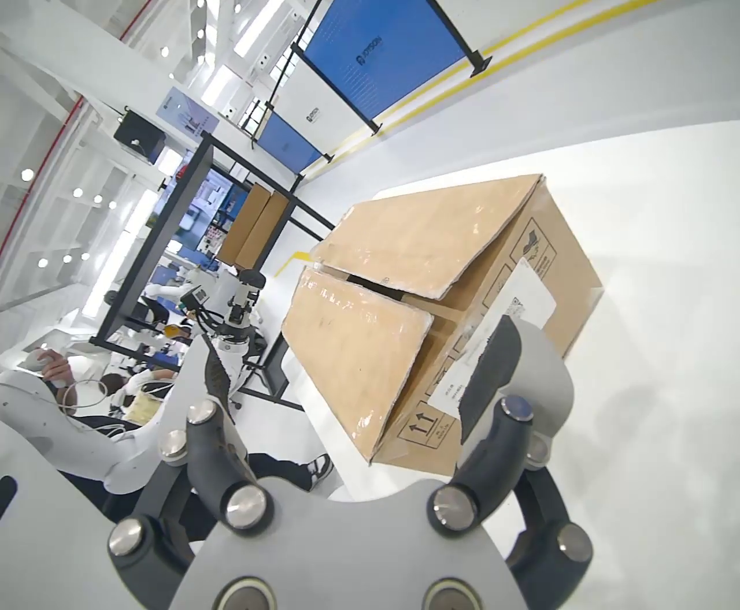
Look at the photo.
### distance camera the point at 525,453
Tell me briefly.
0.070 metres from the camera.

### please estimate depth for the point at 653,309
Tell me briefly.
Depth: 0.238 metres.

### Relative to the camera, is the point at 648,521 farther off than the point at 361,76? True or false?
false

